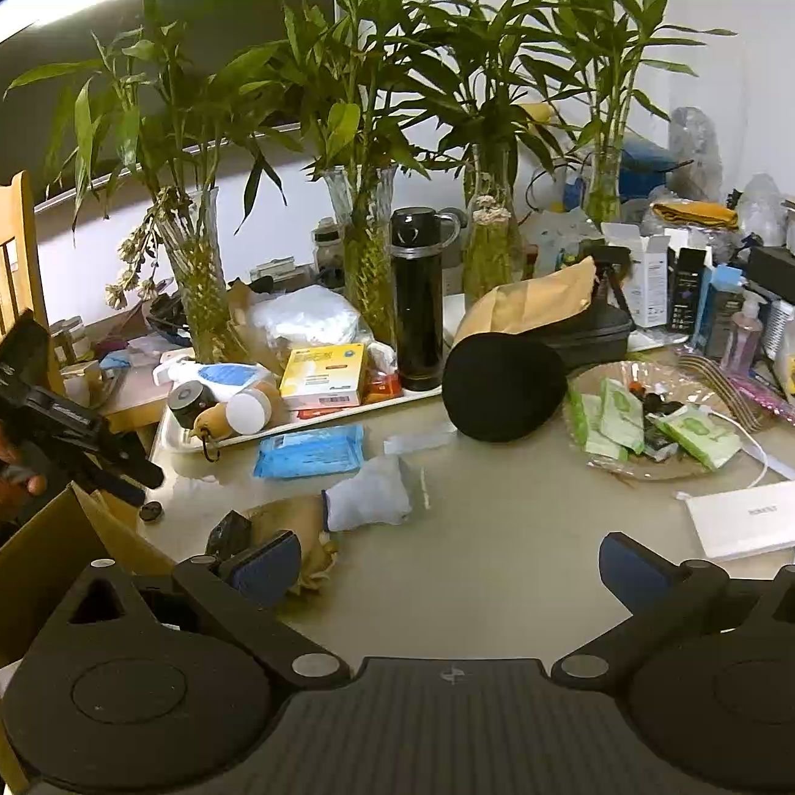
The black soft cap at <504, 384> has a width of 14.1 cm.
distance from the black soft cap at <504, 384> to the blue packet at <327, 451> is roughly 20.9 cm
